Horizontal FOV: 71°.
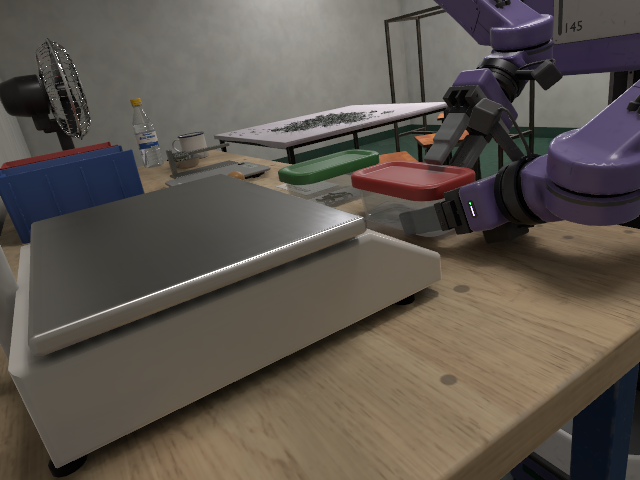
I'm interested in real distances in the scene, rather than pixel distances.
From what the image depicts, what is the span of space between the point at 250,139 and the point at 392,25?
171.40 inches

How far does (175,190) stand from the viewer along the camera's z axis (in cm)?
53.9

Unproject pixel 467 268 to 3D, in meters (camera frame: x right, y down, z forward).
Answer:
(0.152, 0.029, 0.462)

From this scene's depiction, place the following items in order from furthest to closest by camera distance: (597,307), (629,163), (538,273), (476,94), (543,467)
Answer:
1. (543,467)
2. (476,94)
3. (538,273)
4. (597,307)
5. (629,163)

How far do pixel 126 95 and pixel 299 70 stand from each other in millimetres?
2128

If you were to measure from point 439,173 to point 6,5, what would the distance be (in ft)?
16.491

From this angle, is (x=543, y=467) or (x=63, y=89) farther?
(x=63, y=89)

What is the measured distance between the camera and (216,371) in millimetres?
312

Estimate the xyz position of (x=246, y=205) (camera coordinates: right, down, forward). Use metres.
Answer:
(-0.069, -0.033, 0.423)

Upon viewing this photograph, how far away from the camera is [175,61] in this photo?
490.8cm

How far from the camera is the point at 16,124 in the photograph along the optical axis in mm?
3801

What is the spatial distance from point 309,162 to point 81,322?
1.871ft

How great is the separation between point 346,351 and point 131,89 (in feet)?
16.774

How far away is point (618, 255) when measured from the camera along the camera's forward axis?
17.25 inches

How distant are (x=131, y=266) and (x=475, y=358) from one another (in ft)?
0.842

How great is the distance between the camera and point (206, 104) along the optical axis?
5.187 meters

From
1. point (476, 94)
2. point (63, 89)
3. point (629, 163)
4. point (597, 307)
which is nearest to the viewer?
point (629, 163)

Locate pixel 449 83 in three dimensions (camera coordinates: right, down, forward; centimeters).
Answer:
(173.7, -209.9, 599.6)

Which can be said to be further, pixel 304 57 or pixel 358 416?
pixel 304 57

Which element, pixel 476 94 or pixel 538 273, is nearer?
pixel 538 273

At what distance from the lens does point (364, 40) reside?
6100mm

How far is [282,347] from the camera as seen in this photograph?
33.7 cm

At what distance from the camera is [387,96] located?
651.5 centimetres
